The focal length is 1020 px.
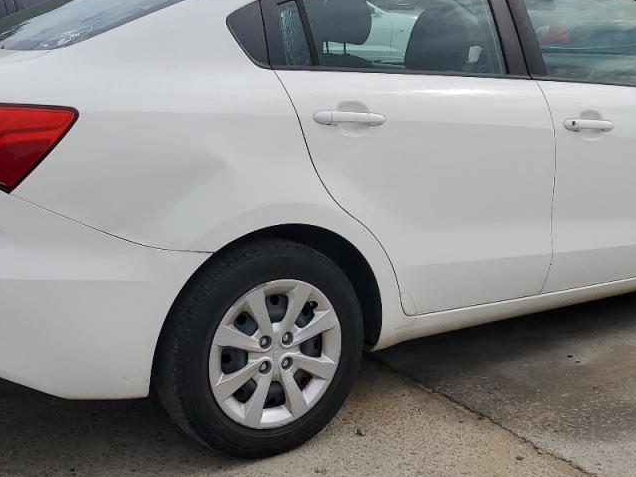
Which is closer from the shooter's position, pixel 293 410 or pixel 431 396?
pixel 293 410

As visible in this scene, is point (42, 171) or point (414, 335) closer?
point (42, 171)

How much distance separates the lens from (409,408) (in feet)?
12.1

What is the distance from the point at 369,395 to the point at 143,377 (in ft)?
3.65

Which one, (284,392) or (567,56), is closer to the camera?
(284,392)

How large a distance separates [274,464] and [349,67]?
4.26 feet

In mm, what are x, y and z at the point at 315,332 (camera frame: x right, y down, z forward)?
(-7, 294, 3195)

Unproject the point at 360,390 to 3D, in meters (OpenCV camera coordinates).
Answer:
(0.16, 0.58, 3.87)

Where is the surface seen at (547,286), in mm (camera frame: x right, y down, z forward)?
(865, 181, 3819)

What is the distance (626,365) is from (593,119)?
1.01 metres

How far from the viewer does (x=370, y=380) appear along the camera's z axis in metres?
3.97

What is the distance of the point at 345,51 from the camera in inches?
131

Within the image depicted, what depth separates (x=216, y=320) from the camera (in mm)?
2989

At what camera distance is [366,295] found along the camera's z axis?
135 inches

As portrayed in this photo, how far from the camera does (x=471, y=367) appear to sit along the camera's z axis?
408cm

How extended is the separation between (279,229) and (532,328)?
5.96ft

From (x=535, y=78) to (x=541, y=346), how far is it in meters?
1.21

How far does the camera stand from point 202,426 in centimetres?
306

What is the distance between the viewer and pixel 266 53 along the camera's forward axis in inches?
125

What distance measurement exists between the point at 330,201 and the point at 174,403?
30.4 inches

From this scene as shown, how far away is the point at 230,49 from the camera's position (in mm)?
3116
